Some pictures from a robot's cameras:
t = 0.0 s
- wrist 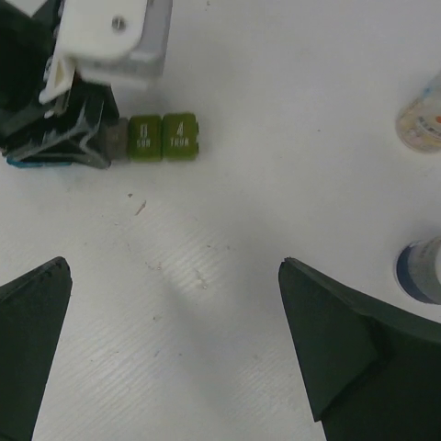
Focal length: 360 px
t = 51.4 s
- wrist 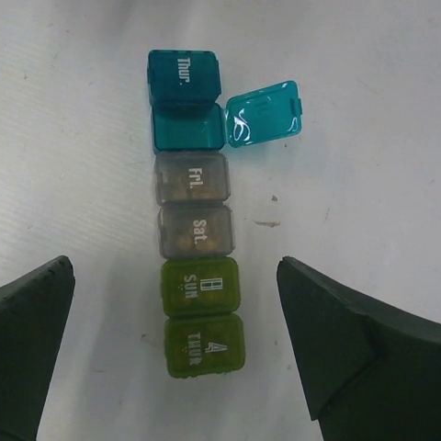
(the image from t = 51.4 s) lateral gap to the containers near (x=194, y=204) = Right 0.9cm
